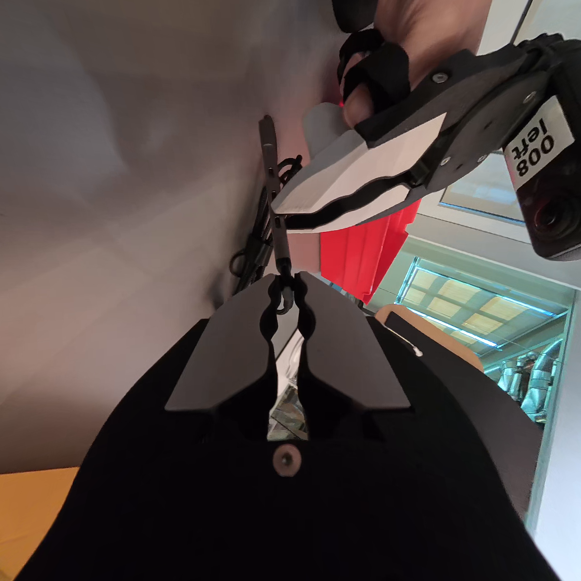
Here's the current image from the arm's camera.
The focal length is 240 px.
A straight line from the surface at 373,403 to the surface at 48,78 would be 17 cm long.
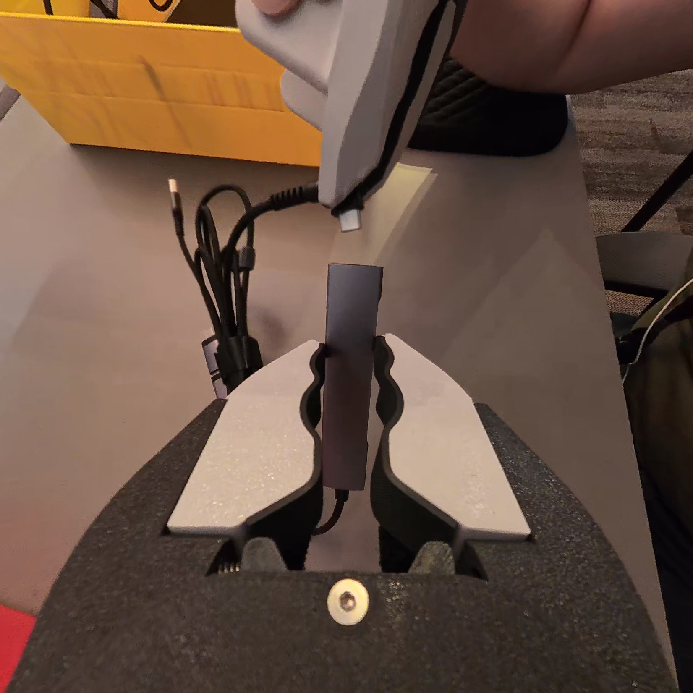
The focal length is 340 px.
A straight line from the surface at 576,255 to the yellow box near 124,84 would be 38 cm long.
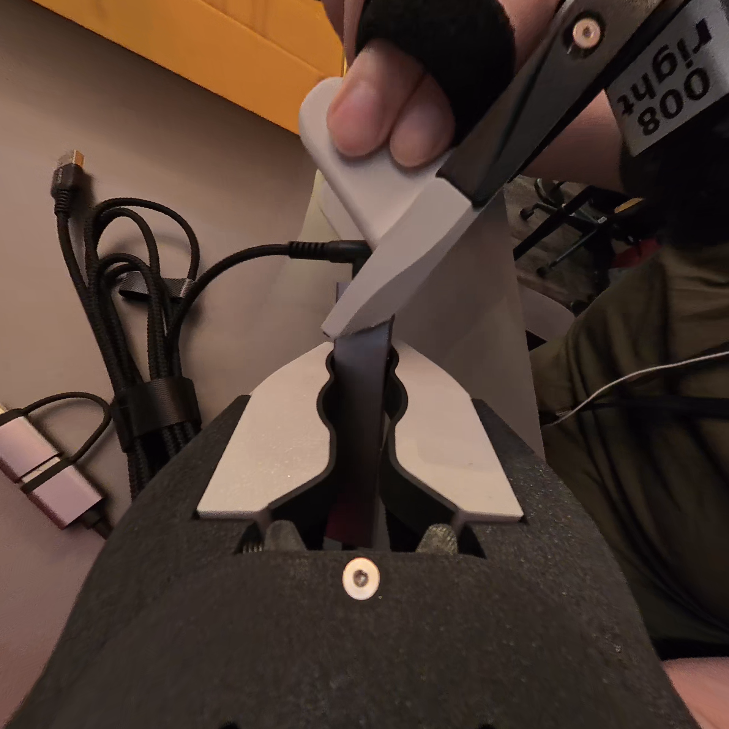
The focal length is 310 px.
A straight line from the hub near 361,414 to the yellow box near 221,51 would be 26 cm long.
